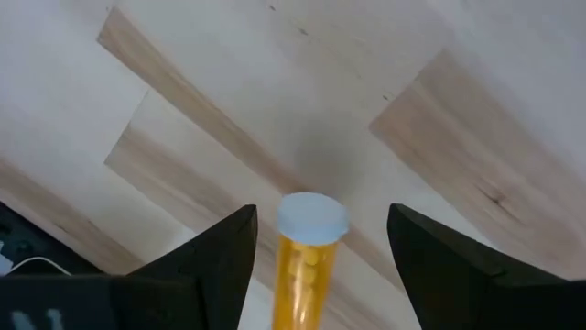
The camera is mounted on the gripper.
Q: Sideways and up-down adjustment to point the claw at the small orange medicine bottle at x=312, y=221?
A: left: 0.004 meters, down: 0.001 meters
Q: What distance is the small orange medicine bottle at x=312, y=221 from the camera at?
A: 0.108 meters
